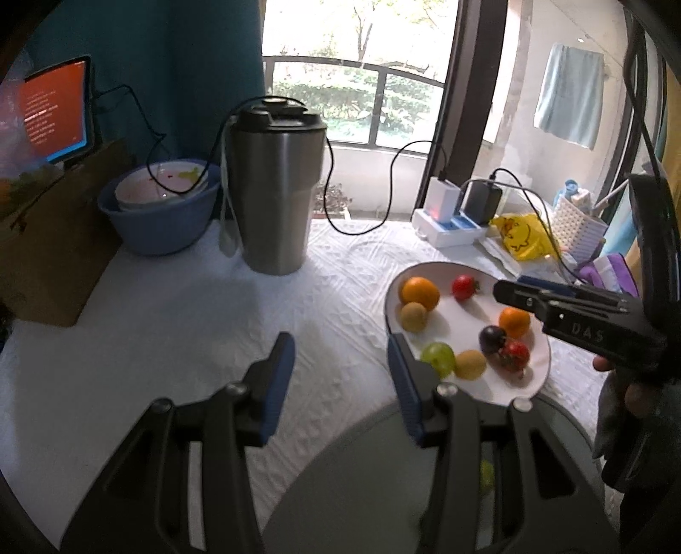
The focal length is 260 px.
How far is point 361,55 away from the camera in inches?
50.32

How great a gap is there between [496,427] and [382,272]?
239 millimetres

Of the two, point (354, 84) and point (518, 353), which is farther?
point (354, 84)

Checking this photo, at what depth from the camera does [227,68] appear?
0.184 metres

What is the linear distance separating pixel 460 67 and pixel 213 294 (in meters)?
0.502

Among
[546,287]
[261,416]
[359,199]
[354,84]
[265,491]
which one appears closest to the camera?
[261,416]

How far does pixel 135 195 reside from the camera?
21.3 centimetres

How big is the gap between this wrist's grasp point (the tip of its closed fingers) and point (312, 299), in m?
0.122

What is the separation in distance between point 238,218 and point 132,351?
15.9cm

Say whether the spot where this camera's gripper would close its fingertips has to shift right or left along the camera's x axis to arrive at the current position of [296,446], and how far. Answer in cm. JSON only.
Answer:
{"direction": "left", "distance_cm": 2.7}

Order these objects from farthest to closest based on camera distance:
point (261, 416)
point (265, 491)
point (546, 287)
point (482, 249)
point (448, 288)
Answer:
point (482, 249) > point (448, 288) > point (546, 287) > point (265, 491) > point (261, 416)

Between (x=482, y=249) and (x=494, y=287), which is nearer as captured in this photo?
(x=494, y=287)

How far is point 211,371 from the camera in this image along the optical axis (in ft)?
0.570

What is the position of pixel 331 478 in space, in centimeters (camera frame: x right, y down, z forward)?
(-0.4, 12.8, 12.7)

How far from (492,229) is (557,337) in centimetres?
31.7

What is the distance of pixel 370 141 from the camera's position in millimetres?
1684

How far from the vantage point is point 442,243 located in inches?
13.70

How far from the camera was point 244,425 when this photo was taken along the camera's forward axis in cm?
6.5

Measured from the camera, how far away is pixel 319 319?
232mm

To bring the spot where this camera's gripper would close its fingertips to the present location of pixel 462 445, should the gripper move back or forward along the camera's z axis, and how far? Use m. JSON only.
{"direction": "back", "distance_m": 0.079}

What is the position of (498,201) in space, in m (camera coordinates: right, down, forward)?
(0.256, -0.116, 0.347)

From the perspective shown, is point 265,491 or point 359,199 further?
point 359,199

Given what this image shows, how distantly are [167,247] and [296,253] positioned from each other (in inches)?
5.95

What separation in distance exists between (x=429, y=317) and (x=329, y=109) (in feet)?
5.667

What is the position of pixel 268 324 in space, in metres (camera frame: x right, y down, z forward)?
(-0.061, 0.043, 0.219)

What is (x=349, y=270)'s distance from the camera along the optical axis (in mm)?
289

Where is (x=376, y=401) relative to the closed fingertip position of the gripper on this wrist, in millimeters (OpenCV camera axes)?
(29, 60, 46)
